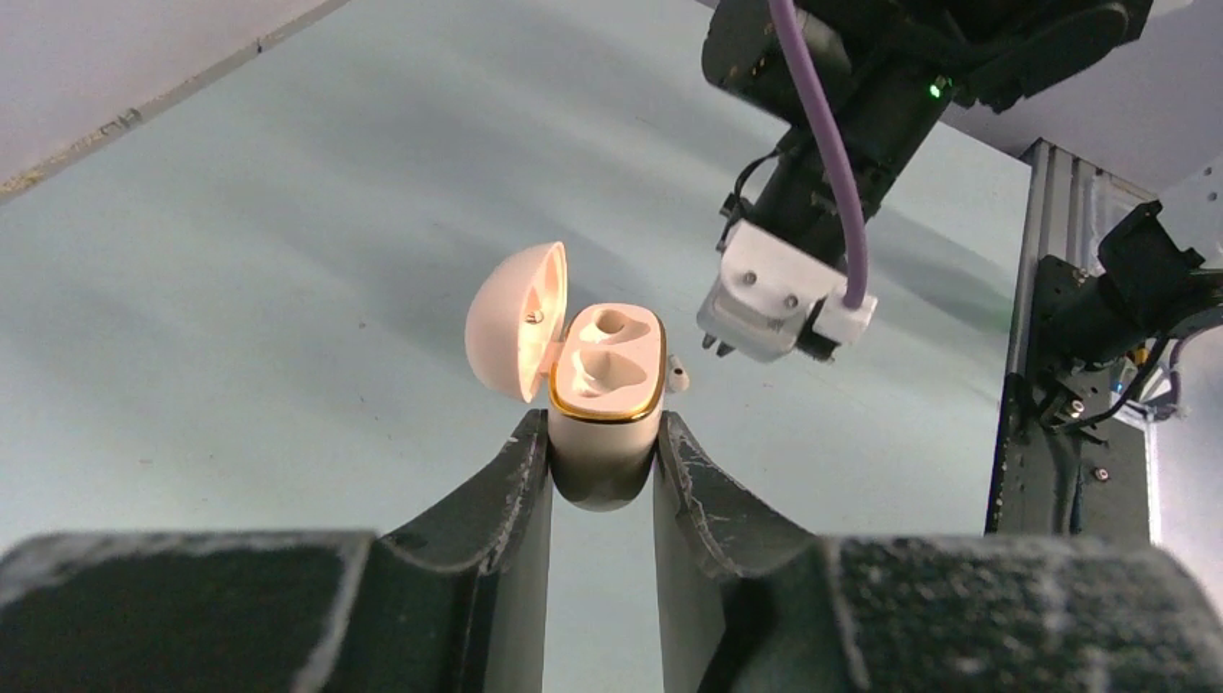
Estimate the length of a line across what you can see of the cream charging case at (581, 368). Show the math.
Actual size: about 5.0 cm
Edges: (505, 261), (649, 462)
Size in pixels = sqrt((649 - 505)^2 + (462 - 261)^2) = 247 px
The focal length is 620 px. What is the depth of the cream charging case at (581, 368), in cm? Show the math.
Distance = focal length * actual size / size in pixels = 620 * 5.0 / 247 = 12.6 cm
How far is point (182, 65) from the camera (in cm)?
51.2
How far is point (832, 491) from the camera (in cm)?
43.4
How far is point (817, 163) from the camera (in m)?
0.301
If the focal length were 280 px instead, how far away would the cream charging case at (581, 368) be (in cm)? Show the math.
Distance = focal length * actual size / size in pixels = 280 * 5.0 / 247 = 5.7 cm
